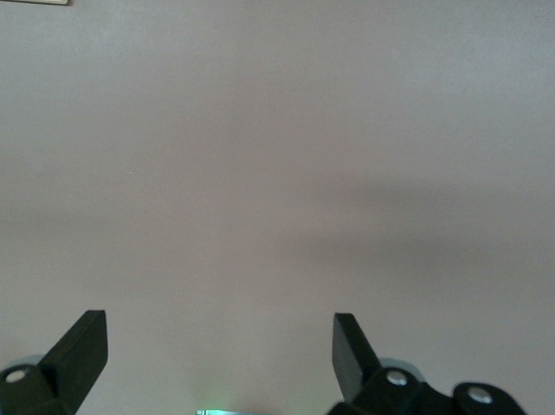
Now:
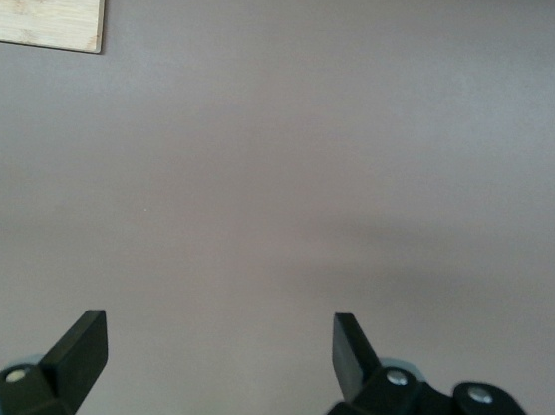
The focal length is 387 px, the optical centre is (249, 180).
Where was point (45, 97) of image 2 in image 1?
[13, 56]
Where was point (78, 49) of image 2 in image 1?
[42, 0]
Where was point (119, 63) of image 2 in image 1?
[89, 14]
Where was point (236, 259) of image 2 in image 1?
[228, 219]
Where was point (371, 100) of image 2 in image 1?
[364, 41]
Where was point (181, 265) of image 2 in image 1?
[172, 228]
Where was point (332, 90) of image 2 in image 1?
[321, 32]
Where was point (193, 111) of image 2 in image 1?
[173, 64]
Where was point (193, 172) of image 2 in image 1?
[178, 130]
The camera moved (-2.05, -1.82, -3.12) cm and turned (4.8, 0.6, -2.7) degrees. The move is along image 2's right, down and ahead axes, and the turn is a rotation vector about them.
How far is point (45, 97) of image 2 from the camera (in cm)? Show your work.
Match in image 1: (13, 56)
Lens distortion: small
Without the rotation = (13, 56) rotated by (-4.8, -0.6, 2.7) degrees = (18, 79)
Parallax in x = 18 - 45 = -27 px
Pixels from centre = 18 - 249 = -231 px
Depth = (focal length * move right - pixels from centre * move ahead) / parallax = (387 * (-2.05) - (-231) * (-3.12)) / (-27) = (-793.35 - 720.72) / (-27) = -1514.07 / (-27) = 56.1 cm
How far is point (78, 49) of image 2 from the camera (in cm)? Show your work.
Match in image 1: (42, 0)
Lens distortion: small
Without the rotation = (42, 0) rotated by (-4.8, -0.6, 2.7) degrees = (52, 28)
Parallax in x = 52 - 78 = -26 px
Pixels from centre = 52 - 249 = -197 px
Depth = (focal length * move right - pixels from centre * move ahead) / parallax = (387 * (-2.05) - (-197) * (-3.12)) / (-26) = (-793.35 - 614.64) / (-26) = -1407.99 / (-26) = 54.2 cm
